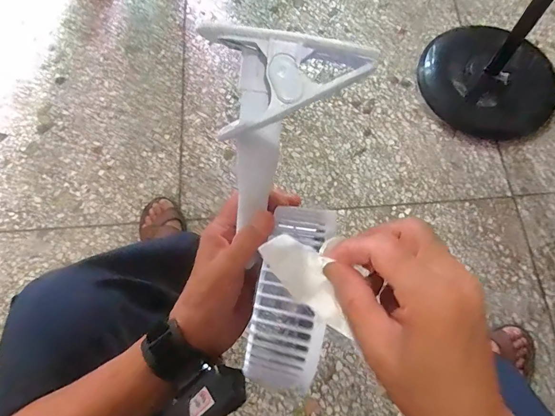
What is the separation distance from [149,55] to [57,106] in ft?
1.04

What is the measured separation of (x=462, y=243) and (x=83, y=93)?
1.14 meters

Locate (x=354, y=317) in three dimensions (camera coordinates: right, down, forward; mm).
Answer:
(49, 69, 226)

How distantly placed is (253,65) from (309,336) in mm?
202

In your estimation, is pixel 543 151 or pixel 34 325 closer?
pixel 34 325

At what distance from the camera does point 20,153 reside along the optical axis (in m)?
1.01

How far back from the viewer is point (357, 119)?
0.99 m

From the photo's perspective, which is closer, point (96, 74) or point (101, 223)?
point (101, 223)

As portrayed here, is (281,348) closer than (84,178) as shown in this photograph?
Yes

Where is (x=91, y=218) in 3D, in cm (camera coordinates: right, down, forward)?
(-48.6, 2.7, 93.3)

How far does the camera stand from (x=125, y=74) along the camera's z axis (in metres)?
1.10

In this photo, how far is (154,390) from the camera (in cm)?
29.7

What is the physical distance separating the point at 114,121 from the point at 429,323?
1.06m

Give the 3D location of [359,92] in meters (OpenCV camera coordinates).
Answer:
(0.235, -0.331, 1.024)

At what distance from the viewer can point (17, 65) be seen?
1.70 metres

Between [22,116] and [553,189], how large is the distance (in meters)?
1.48

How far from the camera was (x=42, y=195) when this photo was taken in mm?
972

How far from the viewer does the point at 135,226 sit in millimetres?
923

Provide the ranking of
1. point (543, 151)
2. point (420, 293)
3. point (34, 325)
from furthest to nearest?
point (543, 151) → point (34, 325) → point (420, 293)

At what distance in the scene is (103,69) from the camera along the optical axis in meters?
1.12

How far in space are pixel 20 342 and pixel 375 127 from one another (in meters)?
0.89

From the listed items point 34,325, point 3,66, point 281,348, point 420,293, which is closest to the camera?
point 420,293

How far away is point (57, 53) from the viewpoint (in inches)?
44.99
